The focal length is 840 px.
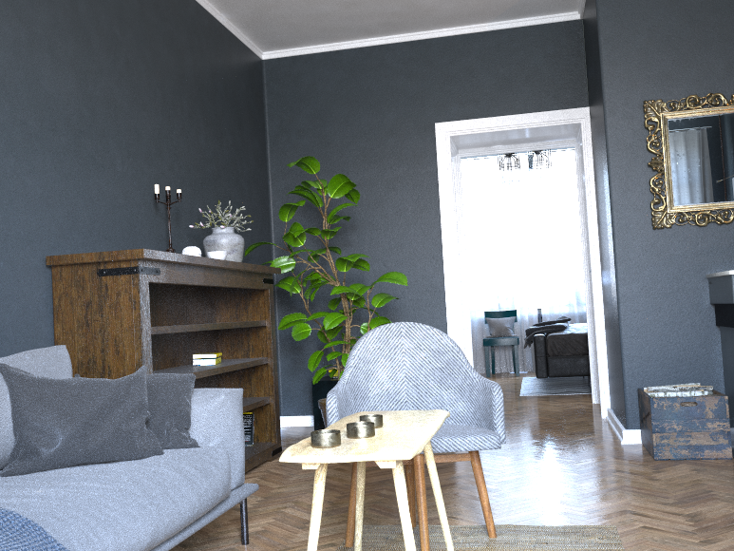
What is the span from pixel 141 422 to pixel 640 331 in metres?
3.31

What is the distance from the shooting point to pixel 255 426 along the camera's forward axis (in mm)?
5238

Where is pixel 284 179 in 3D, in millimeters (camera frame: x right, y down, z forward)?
(-662, -771, 6717)

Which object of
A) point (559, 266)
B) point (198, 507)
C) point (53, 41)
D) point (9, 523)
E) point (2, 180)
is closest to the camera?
point (9, 523)

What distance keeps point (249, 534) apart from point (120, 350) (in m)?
0.92

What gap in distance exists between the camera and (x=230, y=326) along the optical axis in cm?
458

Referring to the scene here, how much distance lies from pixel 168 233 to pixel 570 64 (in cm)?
333

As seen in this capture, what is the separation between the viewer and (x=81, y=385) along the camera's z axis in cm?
269

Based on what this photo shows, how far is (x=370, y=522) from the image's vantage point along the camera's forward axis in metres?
3.44

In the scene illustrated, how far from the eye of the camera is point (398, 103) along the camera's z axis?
655 centimetres

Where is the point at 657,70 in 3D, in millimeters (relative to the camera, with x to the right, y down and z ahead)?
(1736, -1225, 5095)

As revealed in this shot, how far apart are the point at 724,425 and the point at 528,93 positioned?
2.97 metres

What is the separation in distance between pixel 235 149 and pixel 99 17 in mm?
1931

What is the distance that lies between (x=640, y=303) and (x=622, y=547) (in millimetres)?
2407

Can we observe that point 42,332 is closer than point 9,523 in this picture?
No

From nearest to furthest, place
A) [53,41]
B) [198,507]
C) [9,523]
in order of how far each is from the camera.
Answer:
1. [9,523]
2. [198,507]
3. [53,41]

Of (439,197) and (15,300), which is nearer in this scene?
(15,300)

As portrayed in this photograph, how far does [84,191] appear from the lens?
3.91 m

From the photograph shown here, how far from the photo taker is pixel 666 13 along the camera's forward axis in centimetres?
510

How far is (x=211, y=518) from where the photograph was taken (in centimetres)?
275

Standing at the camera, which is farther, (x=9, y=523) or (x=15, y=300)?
(x=15, y=300)

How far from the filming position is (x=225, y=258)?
463 centimetres

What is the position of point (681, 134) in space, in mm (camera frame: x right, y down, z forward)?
(1856, -834, 5039)
